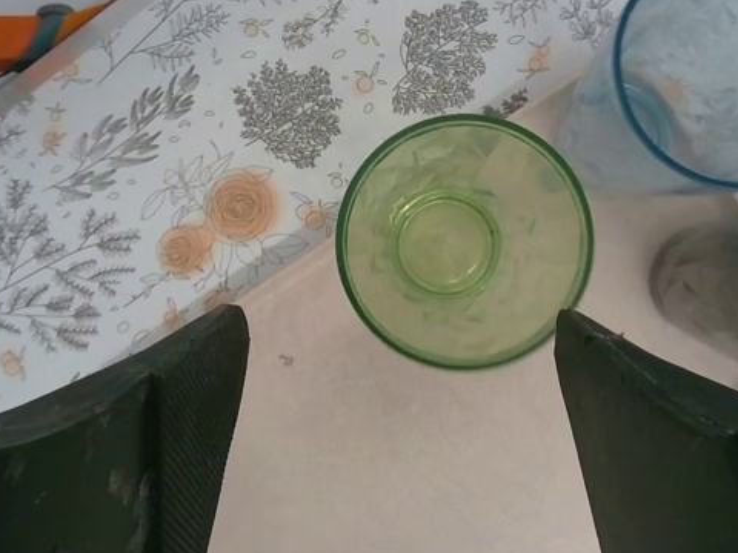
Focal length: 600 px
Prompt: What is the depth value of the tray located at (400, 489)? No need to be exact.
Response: About 34 cm from the camera.

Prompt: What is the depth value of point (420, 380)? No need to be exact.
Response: About 34 cm from the camera.

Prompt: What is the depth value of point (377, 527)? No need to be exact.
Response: About 34 cm from the camera.

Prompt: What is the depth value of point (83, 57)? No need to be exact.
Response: About 35 cm from the camera.

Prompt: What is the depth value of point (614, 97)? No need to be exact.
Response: About 19 cm from the camera.

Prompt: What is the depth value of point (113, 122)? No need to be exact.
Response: About 35 cm from the camera.

